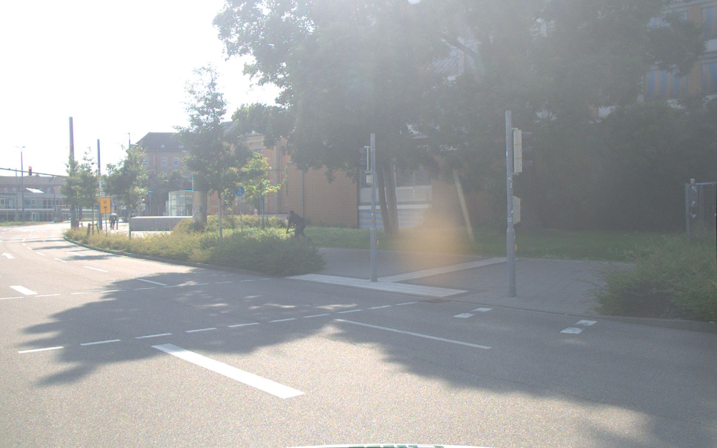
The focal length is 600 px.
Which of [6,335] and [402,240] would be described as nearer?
[6,335]

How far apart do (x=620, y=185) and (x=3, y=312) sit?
2329cm

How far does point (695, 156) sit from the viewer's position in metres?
25.3

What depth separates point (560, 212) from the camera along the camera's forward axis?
32.3 m

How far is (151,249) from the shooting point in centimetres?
2543

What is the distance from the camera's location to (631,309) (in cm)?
963

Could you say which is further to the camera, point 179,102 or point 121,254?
point 121,254

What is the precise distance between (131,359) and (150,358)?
21 centimetres

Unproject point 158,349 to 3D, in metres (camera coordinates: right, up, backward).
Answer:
(-2.50, -1.49, -7.32)

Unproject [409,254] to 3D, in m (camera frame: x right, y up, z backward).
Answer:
(1.56, -1.13, -20.95)

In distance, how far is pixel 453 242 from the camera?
2275 centimetres

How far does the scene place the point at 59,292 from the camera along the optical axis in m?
13.8

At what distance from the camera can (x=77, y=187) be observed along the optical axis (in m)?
40.9

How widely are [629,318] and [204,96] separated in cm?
1656

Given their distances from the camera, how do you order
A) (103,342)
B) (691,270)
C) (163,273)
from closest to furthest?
1. (103,342)
2. (691,270)
3. (163,273)

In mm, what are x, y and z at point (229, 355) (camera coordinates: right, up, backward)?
(-1574, -1512, -7055)

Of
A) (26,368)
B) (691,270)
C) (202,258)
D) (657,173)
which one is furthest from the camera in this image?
(657,173)

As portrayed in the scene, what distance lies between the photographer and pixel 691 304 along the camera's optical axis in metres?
8.64

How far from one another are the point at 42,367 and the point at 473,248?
15.8 meters

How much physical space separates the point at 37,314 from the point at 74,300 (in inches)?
73.2

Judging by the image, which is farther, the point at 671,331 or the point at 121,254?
the point at 121,254

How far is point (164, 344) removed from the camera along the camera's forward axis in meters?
7.73

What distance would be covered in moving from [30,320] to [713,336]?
1017 cm
